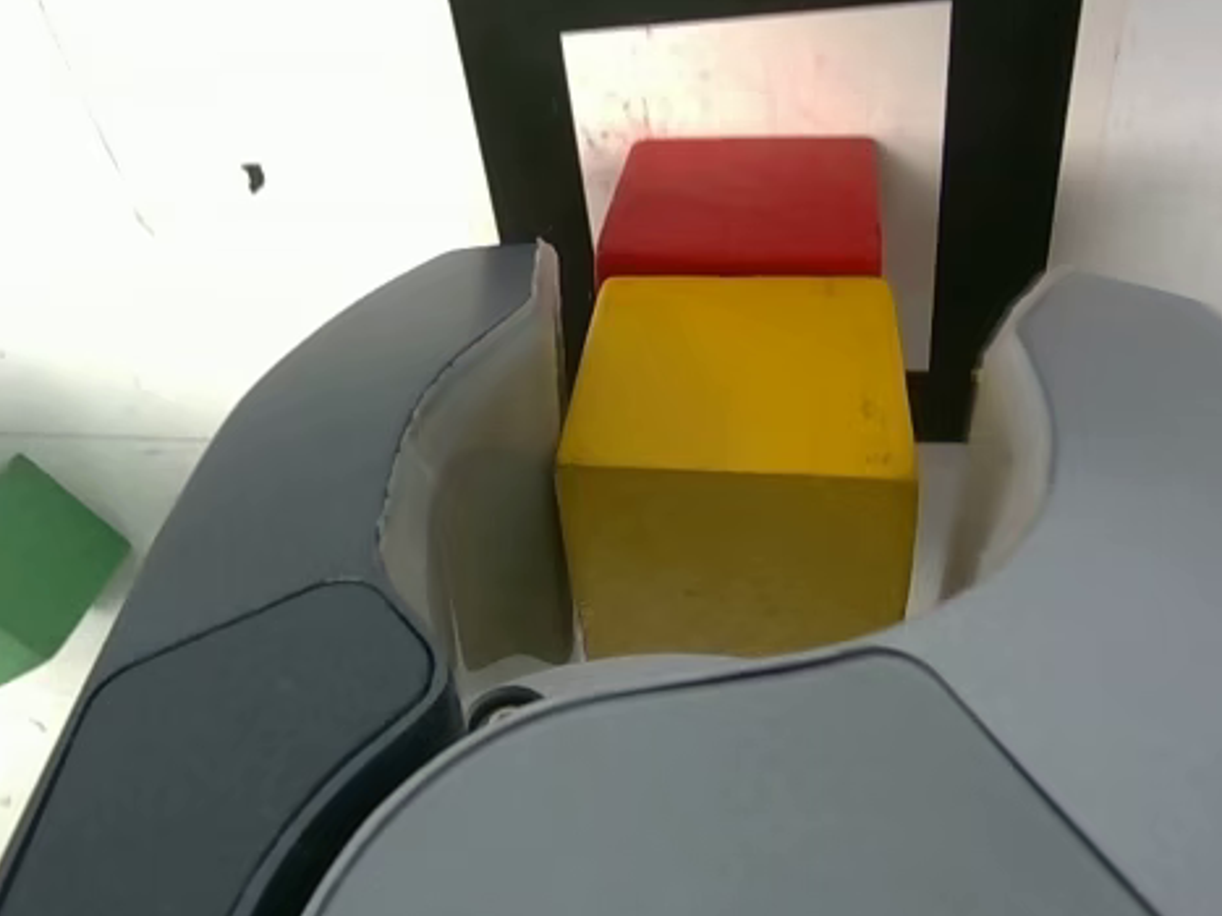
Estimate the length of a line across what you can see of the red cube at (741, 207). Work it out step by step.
Actual size ≈ 4.0 cm
Edge pixels: (607, 210), (879, 205)
Size in the image = √((879 - 607)² + (210 - 205)²) = 272 px
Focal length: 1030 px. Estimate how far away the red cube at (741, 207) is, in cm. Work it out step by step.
Distance = focal length · actual size / size in the image = 1030 · 4.0 / 272 = 15.1 cm
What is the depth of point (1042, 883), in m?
0.049
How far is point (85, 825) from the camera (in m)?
0.062
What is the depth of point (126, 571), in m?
0.288
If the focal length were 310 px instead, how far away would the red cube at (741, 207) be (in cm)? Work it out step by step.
Distance = focal length · actual size / size in the image = 310 · 4.0 / 272 = 4.6 cm
